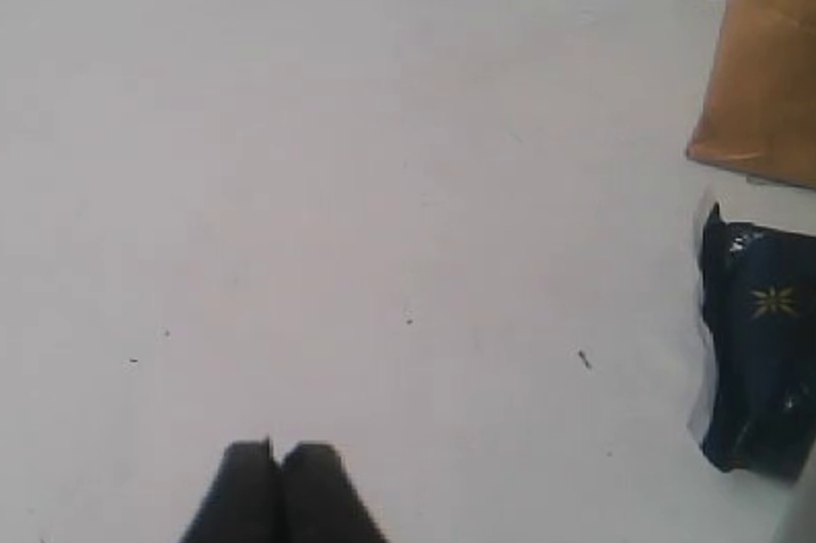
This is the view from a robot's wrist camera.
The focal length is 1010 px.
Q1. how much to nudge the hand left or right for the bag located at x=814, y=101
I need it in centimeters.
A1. right 18.2 cm

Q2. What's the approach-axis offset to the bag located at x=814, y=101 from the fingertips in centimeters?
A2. 23.7 cm

